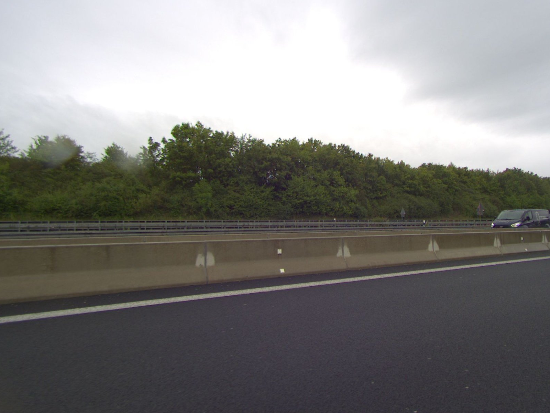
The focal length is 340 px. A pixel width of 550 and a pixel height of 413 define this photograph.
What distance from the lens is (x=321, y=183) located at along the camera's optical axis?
5349cm

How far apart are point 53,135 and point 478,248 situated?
53511 millimetres

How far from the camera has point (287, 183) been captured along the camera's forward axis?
170ft

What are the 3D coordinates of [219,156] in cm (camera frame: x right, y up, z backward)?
(-791, 702, -4965)

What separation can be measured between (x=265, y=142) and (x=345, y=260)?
4757 cm

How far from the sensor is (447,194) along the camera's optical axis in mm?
66720

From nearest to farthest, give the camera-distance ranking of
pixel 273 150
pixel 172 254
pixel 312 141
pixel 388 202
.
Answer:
pixel 172 254 → pixel 273 150 → pixel 388 202 → pixel 312 141

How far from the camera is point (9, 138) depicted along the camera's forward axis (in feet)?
144

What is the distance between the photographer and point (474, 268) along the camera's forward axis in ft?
28.0

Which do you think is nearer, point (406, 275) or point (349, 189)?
point (406, 275)

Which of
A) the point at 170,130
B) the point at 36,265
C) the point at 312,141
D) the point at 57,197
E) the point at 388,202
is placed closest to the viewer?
the point at 36,265

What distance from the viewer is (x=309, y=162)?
56277mm

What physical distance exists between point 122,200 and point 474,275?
1632 inches

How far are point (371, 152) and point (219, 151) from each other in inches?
1113

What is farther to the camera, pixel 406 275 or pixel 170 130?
pixel 170 130

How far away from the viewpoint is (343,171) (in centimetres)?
5714

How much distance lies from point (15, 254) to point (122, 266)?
1522 millimetres

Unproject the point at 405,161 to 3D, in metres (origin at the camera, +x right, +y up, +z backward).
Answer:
(29.01, 9.47, -73.55)

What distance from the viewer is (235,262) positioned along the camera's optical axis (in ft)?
23.5

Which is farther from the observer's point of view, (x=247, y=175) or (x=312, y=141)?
(x=312, y=141)

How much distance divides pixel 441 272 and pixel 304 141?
174 ft

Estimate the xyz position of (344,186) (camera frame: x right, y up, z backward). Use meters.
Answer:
(11.46, 3.13, -54.55)

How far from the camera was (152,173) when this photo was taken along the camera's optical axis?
161ft
